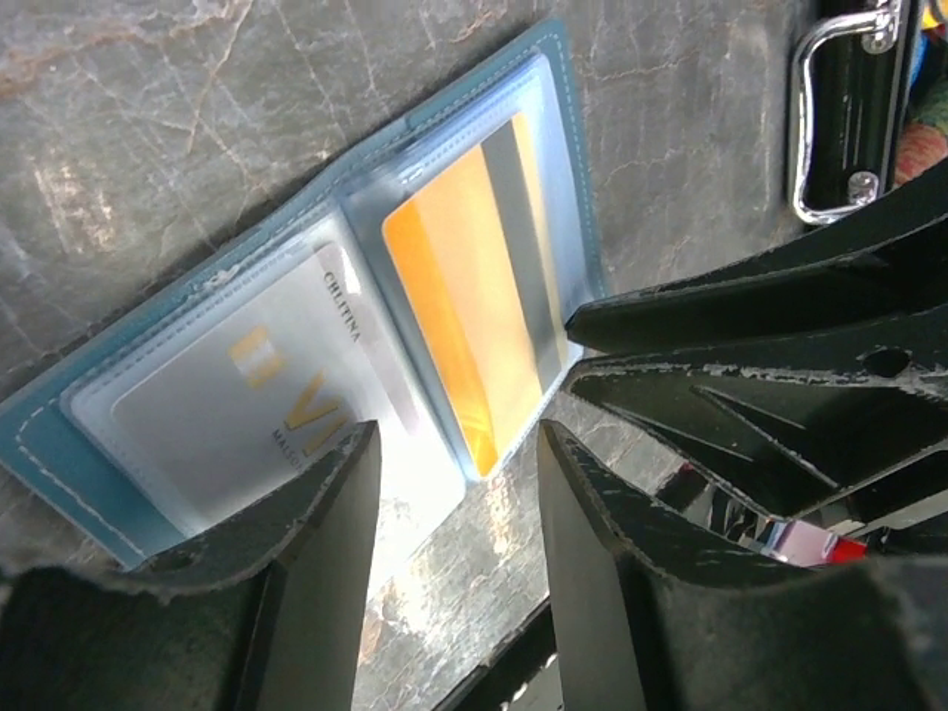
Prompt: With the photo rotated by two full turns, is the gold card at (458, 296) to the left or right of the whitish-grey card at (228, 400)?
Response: right

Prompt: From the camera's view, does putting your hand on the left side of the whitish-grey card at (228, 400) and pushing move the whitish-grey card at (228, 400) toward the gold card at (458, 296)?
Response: yes

